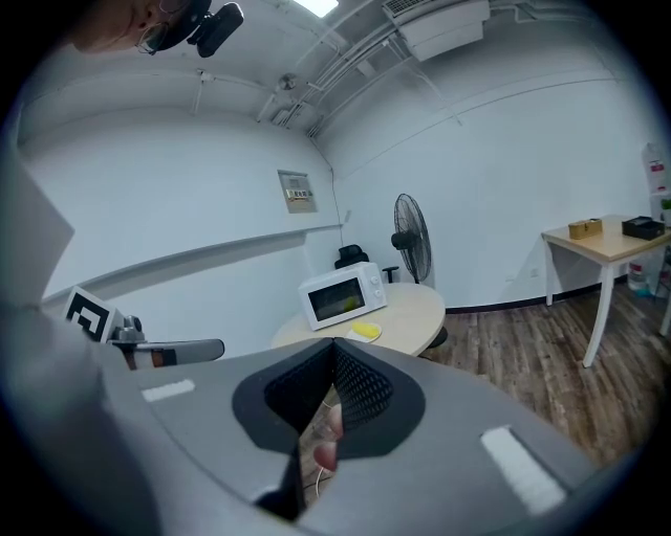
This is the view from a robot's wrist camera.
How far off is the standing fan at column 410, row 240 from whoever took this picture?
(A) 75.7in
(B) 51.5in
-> B
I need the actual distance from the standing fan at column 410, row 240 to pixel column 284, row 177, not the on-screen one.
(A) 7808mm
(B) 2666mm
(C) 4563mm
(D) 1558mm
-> D
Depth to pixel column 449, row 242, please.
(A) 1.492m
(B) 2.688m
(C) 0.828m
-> A
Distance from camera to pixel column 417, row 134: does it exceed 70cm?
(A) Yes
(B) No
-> A
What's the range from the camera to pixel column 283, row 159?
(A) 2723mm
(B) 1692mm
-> B
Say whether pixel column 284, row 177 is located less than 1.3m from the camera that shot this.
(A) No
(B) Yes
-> A
